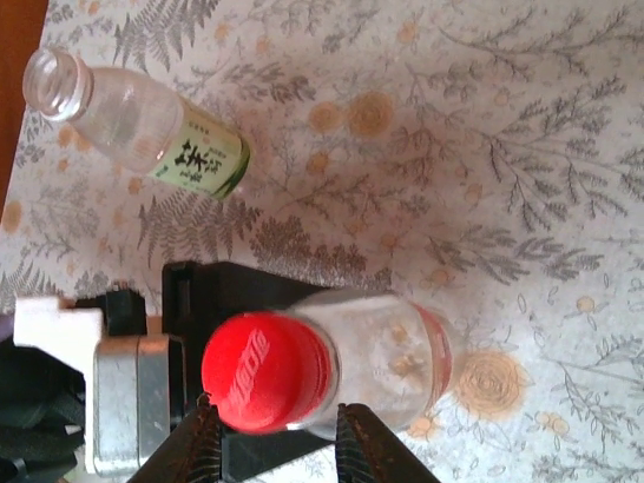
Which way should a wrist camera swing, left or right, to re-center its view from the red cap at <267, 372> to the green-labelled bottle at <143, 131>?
Left.

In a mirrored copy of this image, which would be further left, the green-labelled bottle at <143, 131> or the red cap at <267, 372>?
The red cap.

